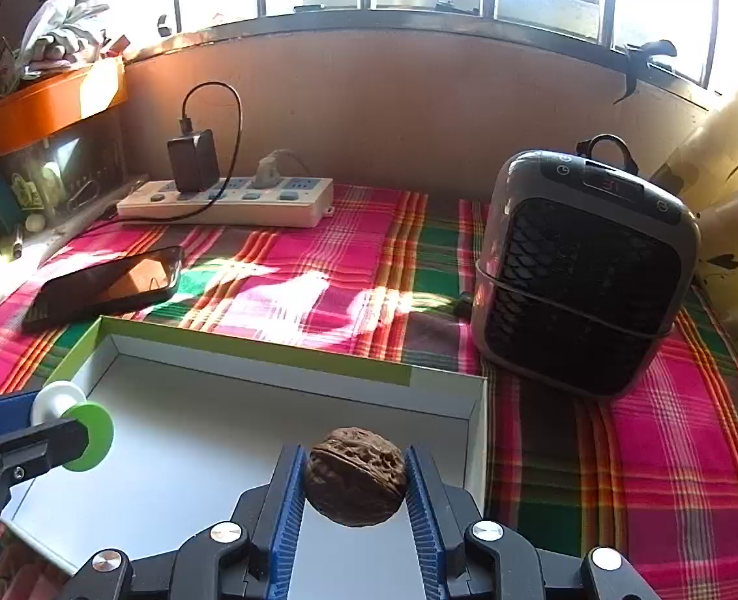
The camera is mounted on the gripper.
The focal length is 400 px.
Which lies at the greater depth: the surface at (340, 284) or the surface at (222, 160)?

the surface at (222, 160)

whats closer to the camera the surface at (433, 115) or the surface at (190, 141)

the surface at (190, 141)

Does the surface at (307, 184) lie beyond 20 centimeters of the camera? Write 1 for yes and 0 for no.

1

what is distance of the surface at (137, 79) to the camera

48 centimeters

